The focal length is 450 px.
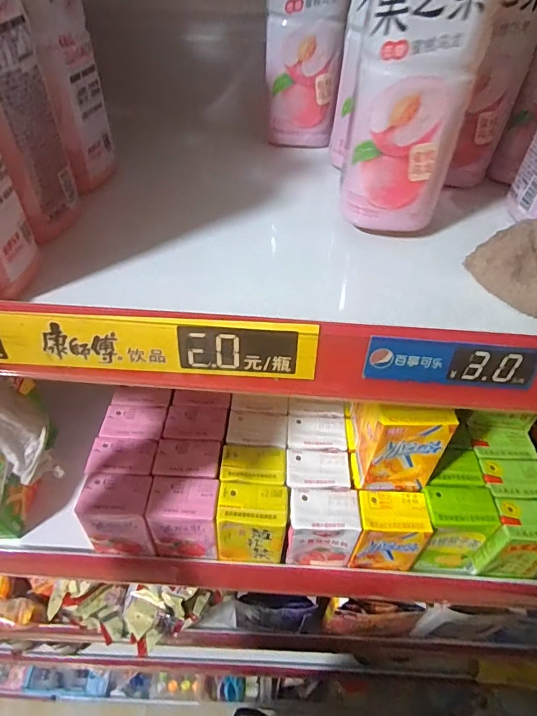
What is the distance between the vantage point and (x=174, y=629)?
2.218 feet

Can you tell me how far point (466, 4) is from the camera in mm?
199

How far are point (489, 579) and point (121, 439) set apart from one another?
41.0 centimetres

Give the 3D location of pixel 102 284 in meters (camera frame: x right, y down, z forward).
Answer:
(-0.093, -0.041, 0.251)

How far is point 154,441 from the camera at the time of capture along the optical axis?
462mm

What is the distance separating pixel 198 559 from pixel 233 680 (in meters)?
0.765

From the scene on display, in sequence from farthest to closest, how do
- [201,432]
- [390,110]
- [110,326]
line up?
[201,432], [390,110], [110,326]

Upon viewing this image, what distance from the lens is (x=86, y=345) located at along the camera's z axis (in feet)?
0.694

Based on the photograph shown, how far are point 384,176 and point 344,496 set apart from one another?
292 mm

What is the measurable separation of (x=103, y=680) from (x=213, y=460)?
3.257ft

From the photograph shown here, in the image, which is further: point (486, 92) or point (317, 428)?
point (317, 428)

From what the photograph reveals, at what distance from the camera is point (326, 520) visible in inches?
16.16

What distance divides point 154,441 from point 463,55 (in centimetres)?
39.9

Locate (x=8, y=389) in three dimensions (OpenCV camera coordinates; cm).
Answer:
(-15.3, 1.8, 26.4)

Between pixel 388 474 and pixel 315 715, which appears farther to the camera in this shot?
pixel 315 715

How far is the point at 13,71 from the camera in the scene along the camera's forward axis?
21.9cm

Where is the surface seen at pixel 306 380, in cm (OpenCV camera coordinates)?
(1.8, 1.1, 21.8)

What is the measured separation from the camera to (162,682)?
3.496ft

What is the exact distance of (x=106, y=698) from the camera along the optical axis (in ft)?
3.549

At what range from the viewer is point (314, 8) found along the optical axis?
1.024ft

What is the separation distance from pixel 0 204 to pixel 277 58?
0.237 metres

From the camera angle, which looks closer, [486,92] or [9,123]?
[9,123]

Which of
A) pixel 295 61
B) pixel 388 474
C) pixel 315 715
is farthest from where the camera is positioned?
pixel 315 715
